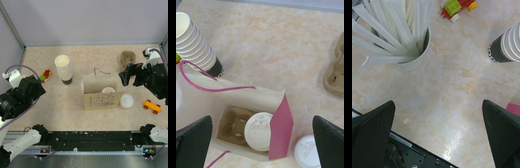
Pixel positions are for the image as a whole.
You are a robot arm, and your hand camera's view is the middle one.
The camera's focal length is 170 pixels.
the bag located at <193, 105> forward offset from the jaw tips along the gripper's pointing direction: 13.8 centimeters
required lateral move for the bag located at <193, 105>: left
